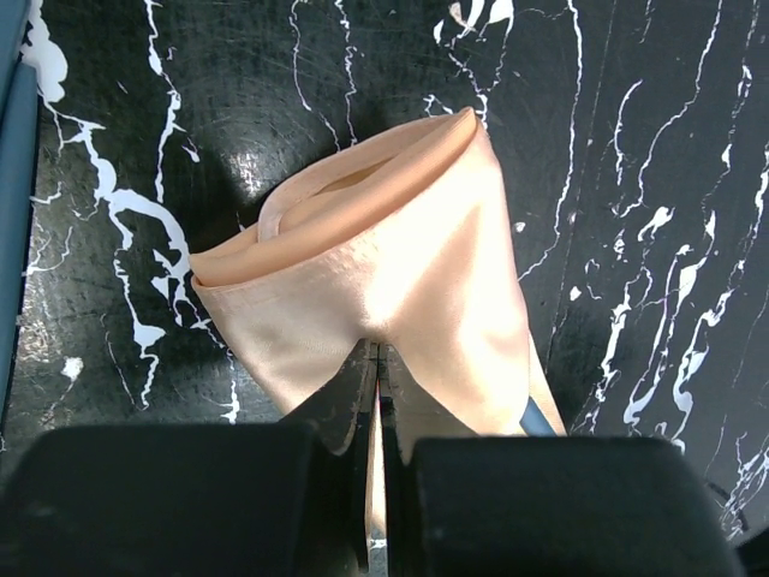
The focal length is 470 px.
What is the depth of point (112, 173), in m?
0.12
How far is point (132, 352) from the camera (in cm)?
13.5
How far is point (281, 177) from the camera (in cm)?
13.6
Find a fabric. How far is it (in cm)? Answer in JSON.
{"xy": [382, 245], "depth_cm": 11.5}
